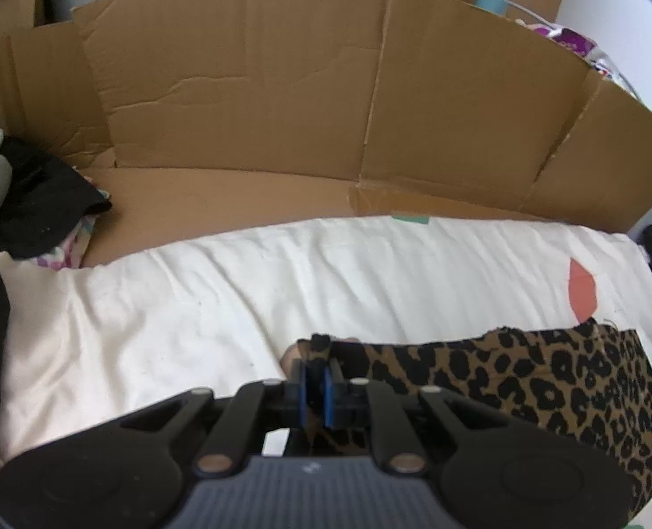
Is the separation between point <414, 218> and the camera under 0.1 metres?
no
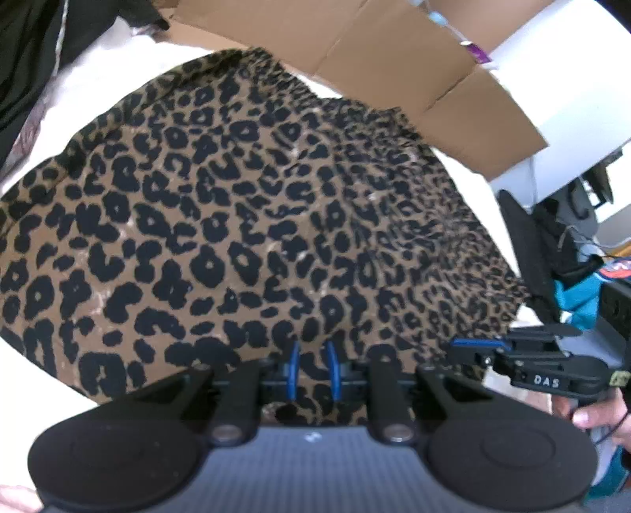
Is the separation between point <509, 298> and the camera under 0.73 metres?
yes
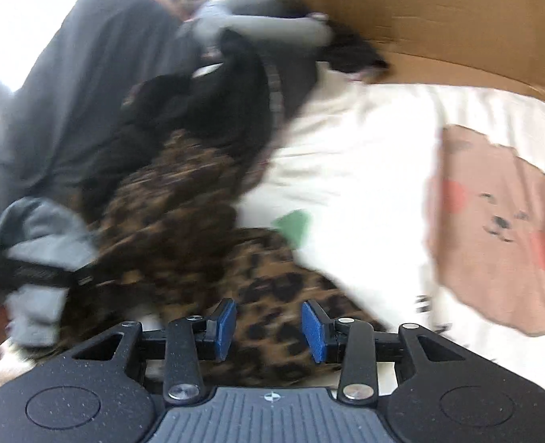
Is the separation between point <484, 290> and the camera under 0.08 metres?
no
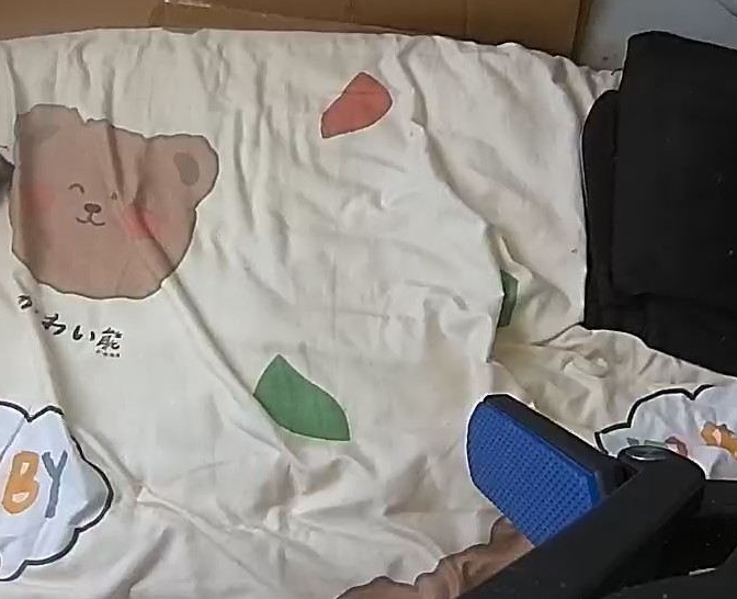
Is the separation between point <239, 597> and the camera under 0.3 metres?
no
